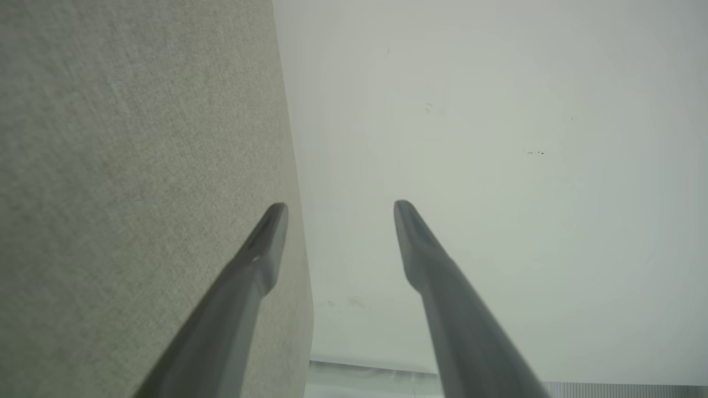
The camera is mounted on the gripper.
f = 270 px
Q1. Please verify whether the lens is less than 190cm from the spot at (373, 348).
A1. yes

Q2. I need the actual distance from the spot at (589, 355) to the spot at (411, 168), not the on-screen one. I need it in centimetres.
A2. 112.6cm

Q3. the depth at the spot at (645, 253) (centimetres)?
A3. 74.4cm

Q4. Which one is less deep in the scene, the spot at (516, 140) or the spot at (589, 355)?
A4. the spot at (516, 140)

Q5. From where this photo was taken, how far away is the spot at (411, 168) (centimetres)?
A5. 64.3cm

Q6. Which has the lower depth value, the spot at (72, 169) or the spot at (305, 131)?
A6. the spot at (72, 169)

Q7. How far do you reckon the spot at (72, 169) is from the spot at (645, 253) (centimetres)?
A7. 117.7cm

